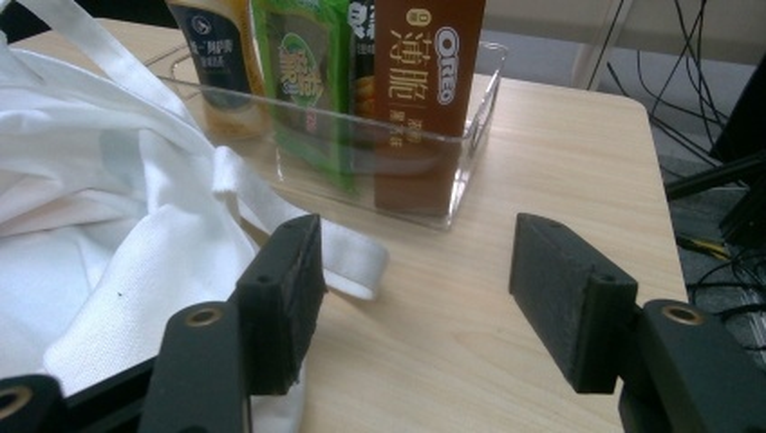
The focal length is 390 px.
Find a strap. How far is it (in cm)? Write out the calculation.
Pixel: (130, 73)
Edge pixels: (101, 68), (120, 46)
Size in pixels = √((120 − 101)² + (68 − 46)²) = 29 px
Physical size ≈ 2.1 cm
Distance = focal length × physical size ÷ size in pixels = 390 × 2.1 ÷ 29 = 28.2 cm
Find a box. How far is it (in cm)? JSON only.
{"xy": [288, 172], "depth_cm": 31.7}
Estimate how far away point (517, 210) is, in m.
0.30
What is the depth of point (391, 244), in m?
0.27
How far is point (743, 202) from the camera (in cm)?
106.6
